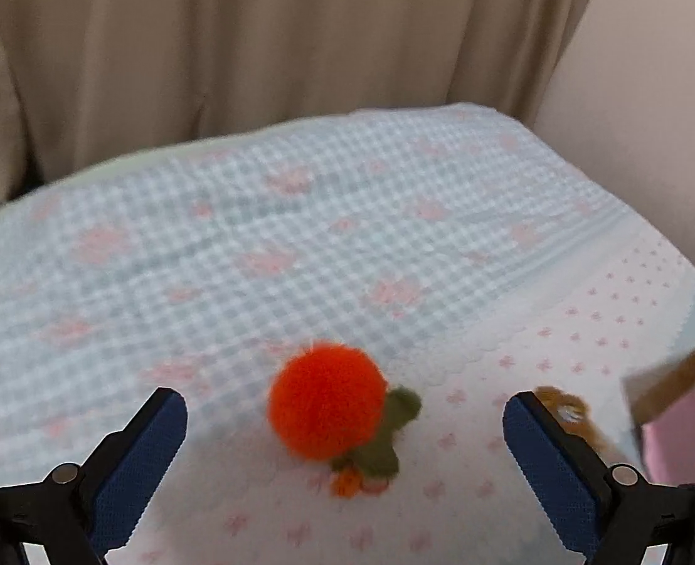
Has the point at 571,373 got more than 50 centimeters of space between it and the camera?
no

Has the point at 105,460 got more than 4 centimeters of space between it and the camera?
yes

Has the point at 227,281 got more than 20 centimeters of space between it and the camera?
yes

